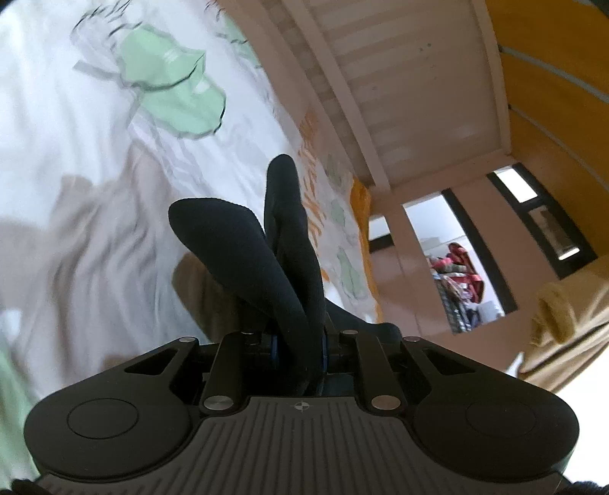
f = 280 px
### Would you say the spot at pixel x=339, y=149 is behind the spot at pixel x=432, y=331, depth-wise, from the camera's view? Format: JSON
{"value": true}

### Estimate depth: the spot at pixel x=501, y=277. Give it in inches. Format: JSON
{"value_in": 33.3}

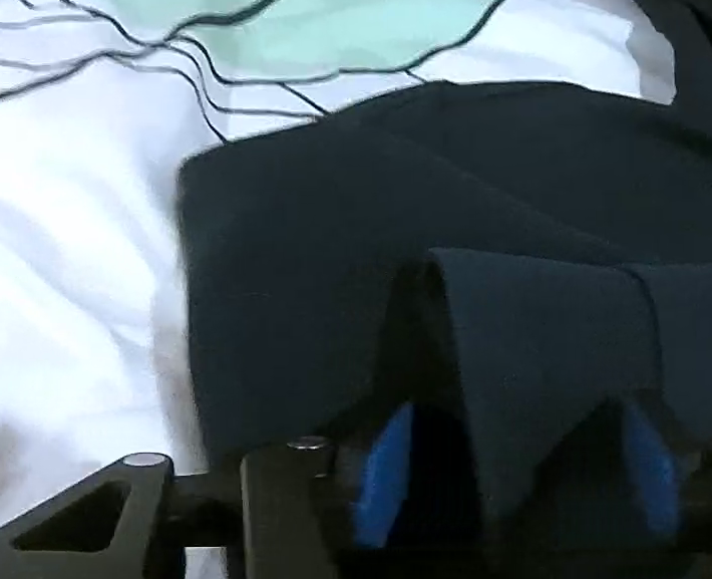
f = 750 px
### Would you say the spot at pixel x=100, y=183 is behind the spot at pixel x=600, y=426, depth-wise, from the camera's view? Format: JSON
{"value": true}

### Estimate depth: the spot at pixel x=521, y=387. Give it in inches. Format: JSON
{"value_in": 5.3}

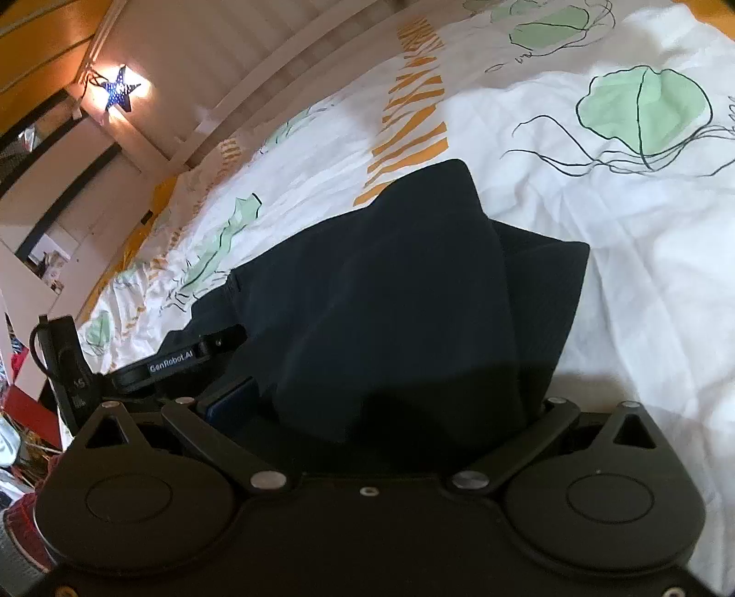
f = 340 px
### Would you say the spot at pixel x=227, y=244 is behind the spot at pixel x=425, y=511, depth-wise, from the camera's view? Format: JSON
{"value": true}

### Estimate depth: the spot at pixel x=306, y=124. Give it in inches. Format: JSON
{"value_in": 25.2}

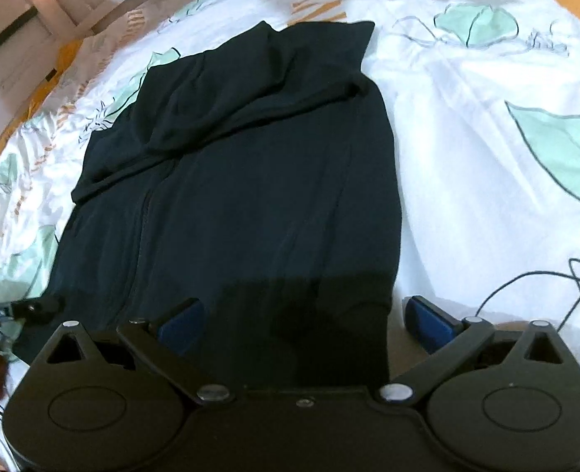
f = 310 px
### Would you say the spot at pixel x=365, y=347 is behind the spot at pixel x=279, y=119, depth-wise, from the camera's view? Format: JSON
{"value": false}

### Estimate depth: the spot at pixel x=132, y=55. Give it in inches. Format: JSON
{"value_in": 27.9}

